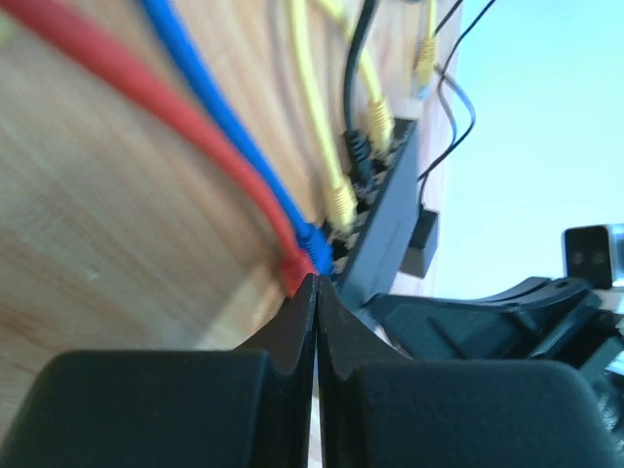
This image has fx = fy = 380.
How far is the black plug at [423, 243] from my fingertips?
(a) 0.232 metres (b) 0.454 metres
(a) 0.232 metres
